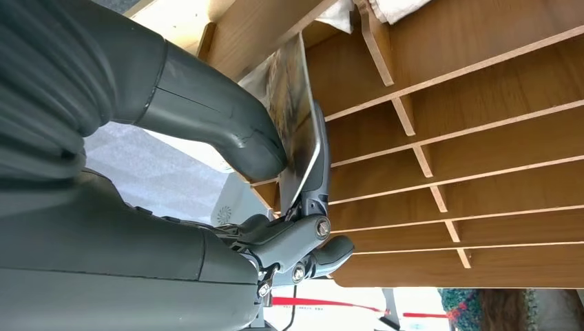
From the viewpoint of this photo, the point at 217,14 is 186 millimetres away.
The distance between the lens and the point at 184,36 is 200 millimetres.
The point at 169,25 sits 193 millimetres from the camera.
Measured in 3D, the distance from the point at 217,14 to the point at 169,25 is 35 millimetres.
